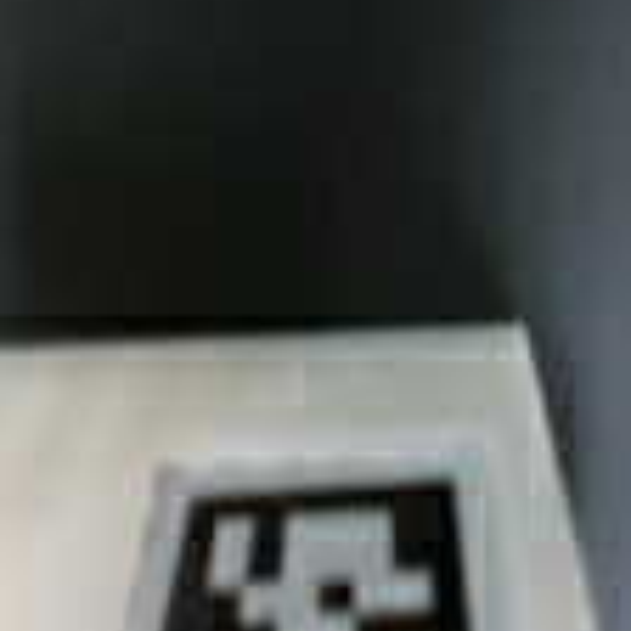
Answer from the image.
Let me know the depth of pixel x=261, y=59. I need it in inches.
3.1 inches
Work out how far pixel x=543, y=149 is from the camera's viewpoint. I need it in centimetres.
8.0 centimetres
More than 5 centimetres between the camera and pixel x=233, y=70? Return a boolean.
True
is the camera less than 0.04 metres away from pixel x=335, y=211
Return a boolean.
False
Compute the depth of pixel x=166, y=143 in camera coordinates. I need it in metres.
0.081 metres
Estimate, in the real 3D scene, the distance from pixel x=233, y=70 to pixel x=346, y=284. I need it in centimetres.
1.5 centimetres
